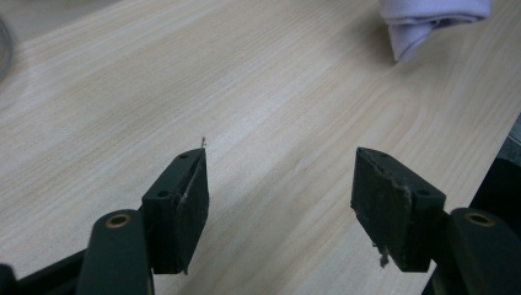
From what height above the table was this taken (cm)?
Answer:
12.3 centimetres
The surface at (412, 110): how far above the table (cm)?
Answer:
0.0 centimetres
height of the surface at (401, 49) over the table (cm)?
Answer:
1.7 centimetres
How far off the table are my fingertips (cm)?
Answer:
2.0 centimetres
